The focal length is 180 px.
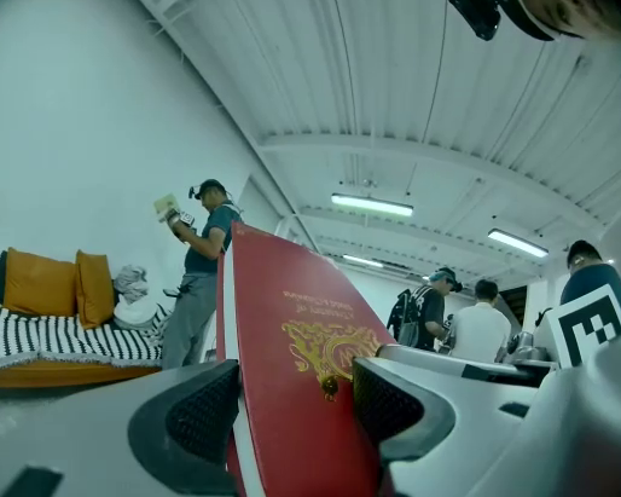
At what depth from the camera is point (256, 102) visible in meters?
1.798

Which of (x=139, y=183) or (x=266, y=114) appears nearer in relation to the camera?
(x=139, y=183)

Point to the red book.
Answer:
(300,403)

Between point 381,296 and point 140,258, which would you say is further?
point 381,296

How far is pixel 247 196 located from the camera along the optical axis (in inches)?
110.20

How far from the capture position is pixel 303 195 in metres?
3.584

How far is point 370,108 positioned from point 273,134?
1288 mm

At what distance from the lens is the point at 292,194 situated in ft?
11.624

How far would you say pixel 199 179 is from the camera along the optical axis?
5.793 ft

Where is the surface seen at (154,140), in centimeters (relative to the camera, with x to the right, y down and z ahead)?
(-134.7, -99.4, 119.1)

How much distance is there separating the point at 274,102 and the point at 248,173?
103.9 centimetres

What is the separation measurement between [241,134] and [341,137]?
129.0cm

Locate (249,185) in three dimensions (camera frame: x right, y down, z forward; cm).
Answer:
(-96.8, -102.8, 280.7)

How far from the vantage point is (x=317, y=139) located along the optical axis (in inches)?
81.20

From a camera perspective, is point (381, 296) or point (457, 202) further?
point (381, 296)

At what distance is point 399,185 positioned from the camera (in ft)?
8.188

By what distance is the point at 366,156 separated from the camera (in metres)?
2.205

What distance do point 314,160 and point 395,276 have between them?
398.3cm
